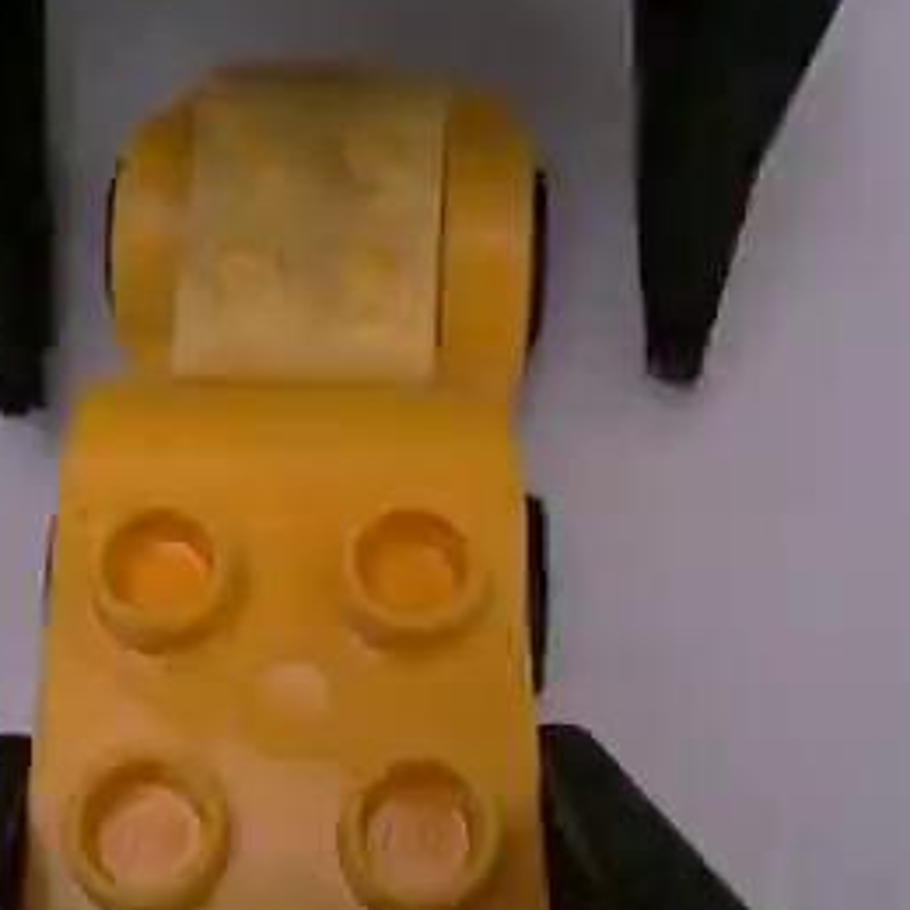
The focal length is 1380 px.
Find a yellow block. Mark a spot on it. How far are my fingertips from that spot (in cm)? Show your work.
Where the fingertips would meet: pixel (297, 809), depth: about 9.5 cm
Yellow block: pixel (288, 887), depth: about 8.1 cm
Ahead = object depth - fingertip depth = 8.1 - 9.5 = -1.4 cm
Right of the fingertips: about -0.1 cm
Down from the fingertips: about 0.0 cm
Total distance = sqrt(ahead^2 + right^2 + down^2) = sqrt((-1.4)^2 + (-0.1)^2 + 0.0^2) = 1.4 cm
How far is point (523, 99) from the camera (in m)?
0.220
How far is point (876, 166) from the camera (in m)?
0.209
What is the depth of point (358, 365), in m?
0.164
